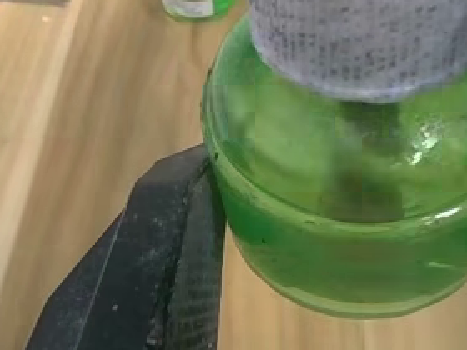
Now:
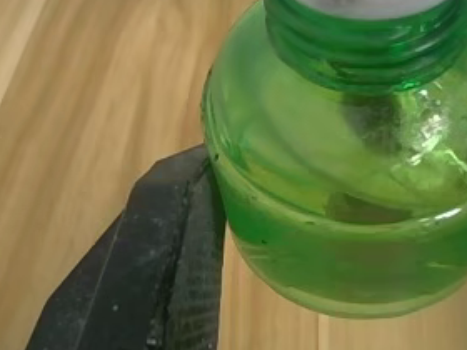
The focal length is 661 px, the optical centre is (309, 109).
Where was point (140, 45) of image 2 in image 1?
[163, 106]
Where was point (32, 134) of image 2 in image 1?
[68, 207]
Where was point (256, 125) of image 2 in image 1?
moved
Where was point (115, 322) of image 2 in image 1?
on the gripper
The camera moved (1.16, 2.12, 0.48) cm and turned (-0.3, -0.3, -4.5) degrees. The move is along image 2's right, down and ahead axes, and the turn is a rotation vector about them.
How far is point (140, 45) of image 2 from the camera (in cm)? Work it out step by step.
Match in image 1: (163, 106)
Lens distortion: small
Corrected for the turn = (163, 106) rotated by (0.3, 0.3, 4.5) degrees = (167, 91)
Parallax in y = 91 - 45 = 46 px
Pixels from centre = 91 - 109 = -18 px
Depth = (focal length · move down - pixels from centre · move ahead) / parallax = (661 · 2.12 - (-18) · 0.48) / 46 = (1401.32 - (-8.64)) / 46 = 1409.96 / 46 = 30.7 cm
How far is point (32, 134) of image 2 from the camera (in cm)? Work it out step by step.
Match in image 1: (68, 207)
Lens distortion: small
Corrected for the turn = (68, 207) rotated by (0.3, 0.3, 4.5) degrees = (65, 184)
Parallax in y = 184 - 134 = 50 px
Pixels from centre = 184 - 109 = 75 px
Depth = (focal length · move down - pixels from centre · move ahead) / parallax = (661 · 2.12 - 75 · 0.48) / 50 = (1401.32 - 36) / 50 = 1365.32 / 50 = 27.3 cm
